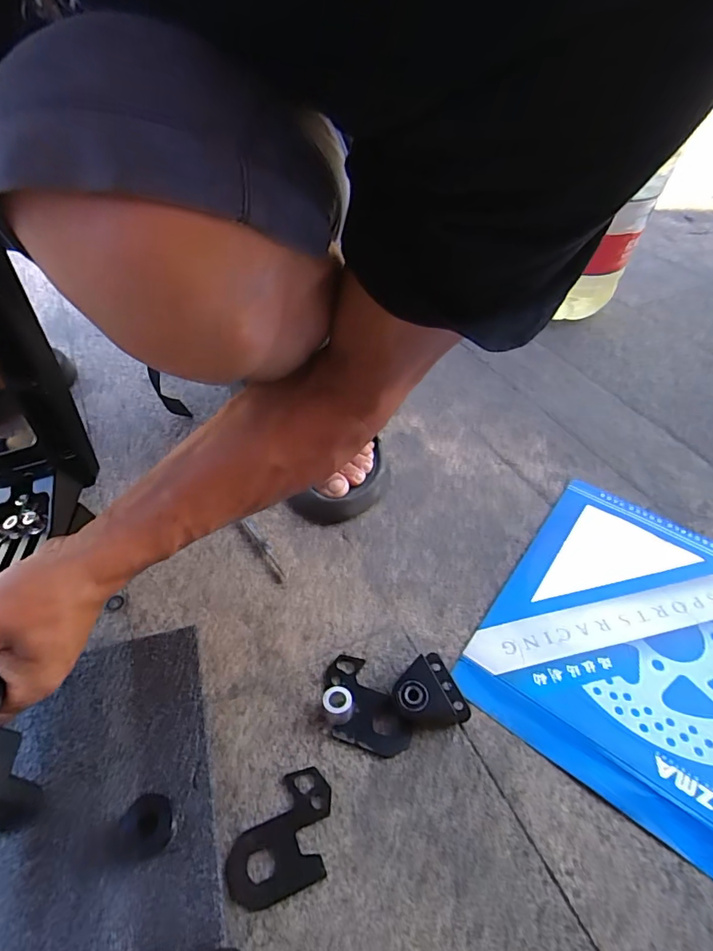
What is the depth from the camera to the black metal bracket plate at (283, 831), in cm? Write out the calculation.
Edges: (330, 786), (238, 905)
Physical span parallel to the image plane ≈ 9.2 cm
Span in the image = sqrt((330 - 238)^2 + (905 - 786)^2) = 150 px
Focal length ≈ 490 px
Distance from the camera = focal length * physical span / span in the image = 490 * 9.2 / 150 = 30.1 cm
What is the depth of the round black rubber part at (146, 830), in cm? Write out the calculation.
Edges: (146, 792), (146, 859)
Physical span parallel to the image plane ≈ 3.9 cm
Span in the image = 859 - 792 = 67 px
Distance from the camera = focal length * physical span / span in the image = 490 * 3.9 / 67 = 28.5 cm
